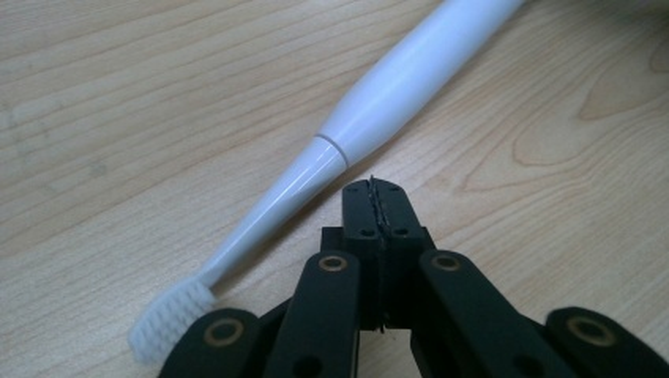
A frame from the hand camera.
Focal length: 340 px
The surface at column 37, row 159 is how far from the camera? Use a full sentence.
The range from the camera to the surface at column 37, row 159 is 11.8 cm.

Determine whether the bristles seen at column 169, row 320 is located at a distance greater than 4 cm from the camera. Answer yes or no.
yes

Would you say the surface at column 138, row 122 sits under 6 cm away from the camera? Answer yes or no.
no

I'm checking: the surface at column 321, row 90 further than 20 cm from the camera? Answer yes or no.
no

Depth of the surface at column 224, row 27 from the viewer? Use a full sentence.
Along the camera's viewing axis, the surface at column 224, row 27 is 14.7 cm out.

